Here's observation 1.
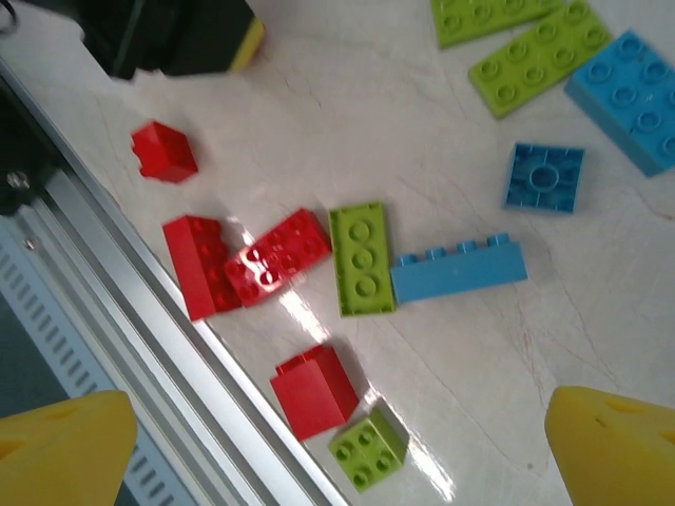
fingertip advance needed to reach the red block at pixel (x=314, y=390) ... 0.101 m.
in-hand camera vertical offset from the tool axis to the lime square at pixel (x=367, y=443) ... Down 0.121 m.
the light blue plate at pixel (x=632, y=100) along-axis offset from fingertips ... 0.136 m.
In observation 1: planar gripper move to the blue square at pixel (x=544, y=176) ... Right 0.103 m, up 0.017 m.
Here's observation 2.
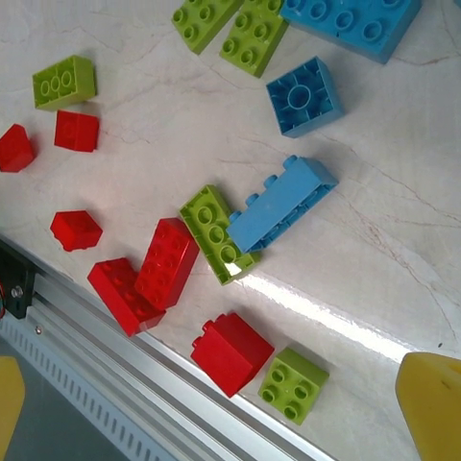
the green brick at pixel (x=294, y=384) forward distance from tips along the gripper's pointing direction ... 0.096 m.
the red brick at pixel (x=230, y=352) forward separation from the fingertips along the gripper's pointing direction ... 0.112 m.
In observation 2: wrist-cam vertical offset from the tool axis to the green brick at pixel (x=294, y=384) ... Down 0.111 m.
